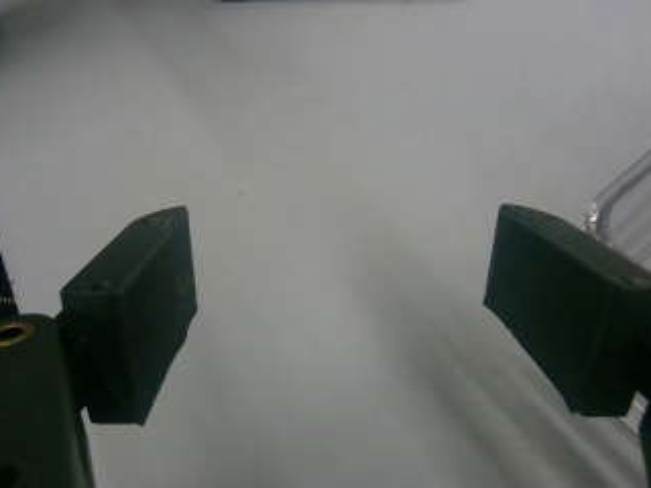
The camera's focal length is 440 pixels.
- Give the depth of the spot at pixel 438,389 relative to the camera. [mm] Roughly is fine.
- 142 millimeters
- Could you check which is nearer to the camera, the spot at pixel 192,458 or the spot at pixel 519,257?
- The spot at pixel 519,257
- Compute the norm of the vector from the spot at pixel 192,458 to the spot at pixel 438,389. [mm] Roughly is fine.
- 86 millimeters
